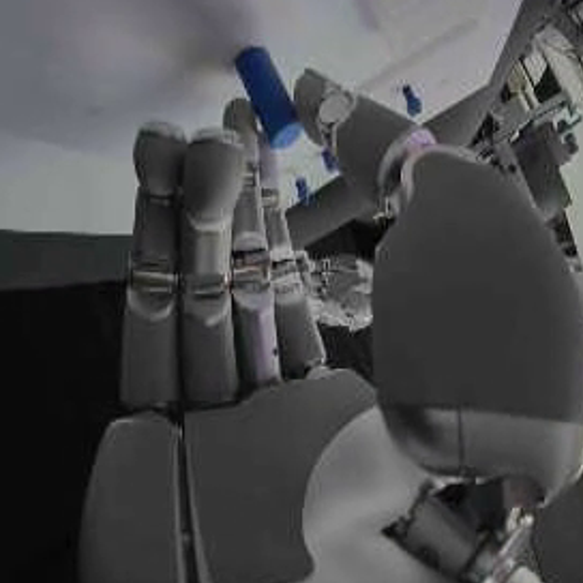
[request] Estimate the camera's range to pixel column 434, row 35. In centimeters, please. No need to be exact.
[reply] The depth is 14 centimeters.
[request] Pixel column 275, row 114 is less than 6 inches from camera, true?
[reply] yes
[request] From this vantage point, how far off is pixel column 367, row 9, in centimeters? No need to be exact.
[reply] Maybe 11 centimeters.
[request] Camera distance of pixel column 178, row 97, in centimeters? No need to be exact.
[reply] Somewhere near 12 centimeters.
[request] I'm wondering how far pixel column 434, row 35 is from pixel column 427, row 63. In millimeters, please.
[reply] The distance is about 29 millimeters.
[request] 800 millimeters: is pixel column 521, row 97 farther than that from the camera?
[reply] yes
